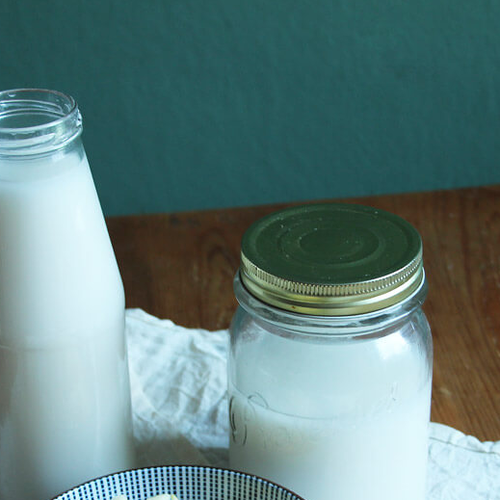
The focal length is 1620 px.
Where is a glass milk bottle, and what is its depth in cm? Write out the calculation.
Location: (41, 303)
Edges: (24, 89), (52, 494)
Span in the image = sqrt((52 - 24)**2 + (494 - 89)**2) = 406 px
True span ~ 16.7 cm
Distance from the camera = focal length * true span / span in the image = 1620 * 16.7 / 406 = 66.6 cm
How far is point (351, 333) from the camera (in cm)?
64.9
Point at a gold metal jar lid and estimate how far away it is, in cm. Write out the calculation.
Location: (332, 259)
Edges: (240, 259), (422, 259)
Span in the image = 422 - 240 = 182 px
True span ~ 7.4 cm
Distance from the camera = focal length * true span / span in the image = 1620 * 7.4 / 182 = 65.9 cm
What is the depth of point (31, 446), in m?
0.697
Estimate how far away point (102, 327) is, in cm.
67.8
